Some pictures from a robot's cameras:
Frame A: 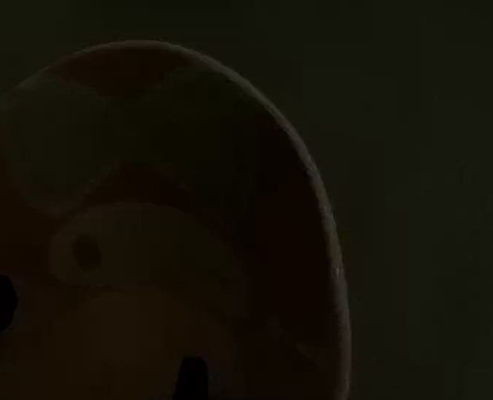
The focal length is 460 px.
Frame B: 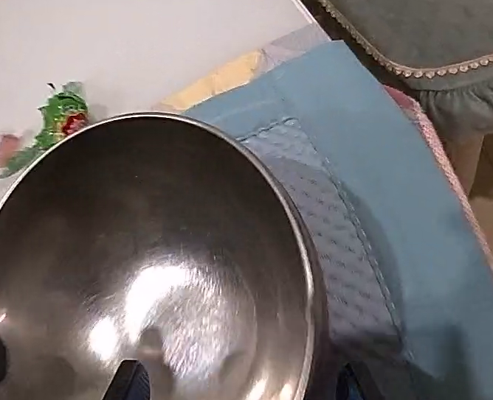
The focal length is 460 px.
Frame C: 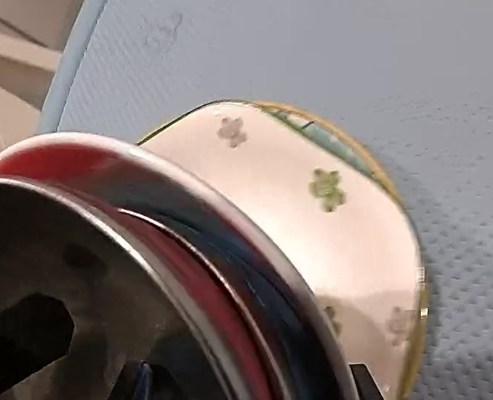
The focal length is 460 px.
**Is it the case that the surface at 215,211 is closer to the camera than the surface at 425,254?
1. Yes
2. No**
1.

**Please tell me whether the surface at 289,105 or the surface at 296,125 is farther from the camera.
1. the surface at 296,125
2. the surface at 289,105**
2.

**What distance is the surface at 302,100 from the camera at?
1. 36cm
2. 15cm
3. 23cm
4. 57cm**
3.

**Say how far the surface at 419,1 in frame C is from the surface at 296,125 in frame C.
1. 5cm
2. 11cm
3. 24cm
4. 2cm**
2.

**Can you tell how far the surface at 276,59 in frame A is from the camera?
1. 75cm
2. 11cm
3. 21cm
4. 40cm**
3.

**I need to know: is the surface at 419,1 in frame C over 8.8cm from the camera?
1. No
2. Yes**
2.

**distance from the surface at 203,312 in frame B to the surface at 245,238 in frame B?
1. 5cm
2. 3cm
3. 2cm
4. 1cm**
2.

